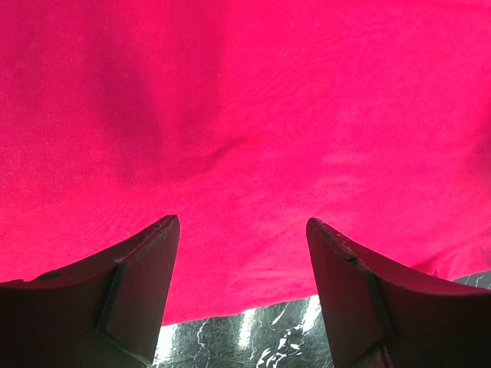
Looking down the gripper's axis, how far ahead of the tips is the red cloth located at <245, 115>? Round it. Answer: Approximately 6 cm
